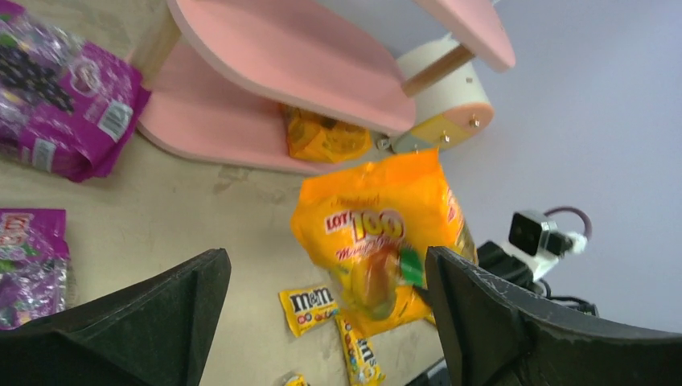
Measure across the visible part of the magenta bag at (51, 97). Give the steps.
Physical span ≈ 13.8 cm
Opposite edges: (22, 162), (79, 38)
Span in pixels = sqrt((79 - 22)^2 + (162 - 38)^2) = 136 px
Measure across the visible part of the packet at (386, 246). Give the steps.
Physical span ≈ 15.1 cm
Opposite edges: (357, 167), (414, 320)
Span in pixels = sqrt((414 - 357)^2 + (320 - 167)^2) = 163 px
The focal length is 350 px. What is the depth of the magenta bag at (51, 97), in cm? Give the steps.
Depth = focal length * physical span / span in pixels = 350 * 13.8 / 136 = 35.5 cm
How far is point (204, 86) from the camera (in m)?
0.495
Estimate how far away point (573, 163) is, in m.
0.717
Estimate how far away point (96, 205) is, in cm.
37.2
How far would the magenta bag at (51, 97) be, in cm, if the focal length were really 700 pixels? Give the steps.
Depth = focal length * physical span / span in pixels = 700 * 13.8 / 136 = 71.0 cm
